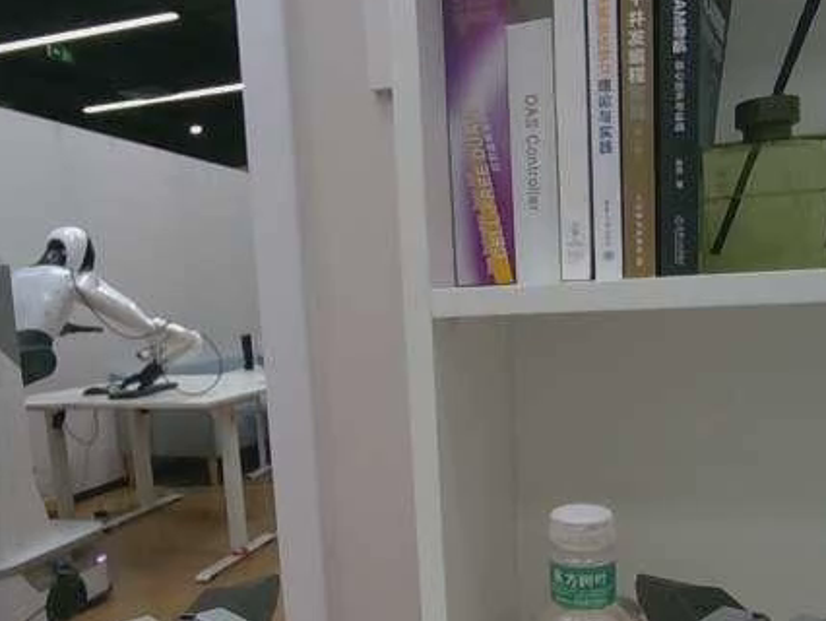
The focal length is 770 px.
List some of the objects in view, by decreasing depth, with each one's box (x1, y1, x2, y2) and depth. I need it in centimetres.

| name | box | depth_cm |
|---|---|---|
| white table | [25, 369, 275, 582] | 308.8 |
| book | [506, 17, 560, 285] | 48.9 |

